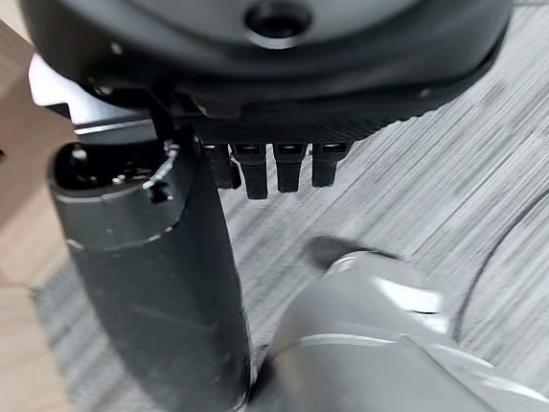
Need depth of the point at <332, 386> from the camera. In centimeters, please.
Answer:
10.6 centimetres
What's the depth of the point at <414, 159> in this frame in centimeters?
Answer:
56.4 centimetres
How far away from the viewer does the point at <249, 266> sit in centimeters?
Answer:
55.3 centimetres
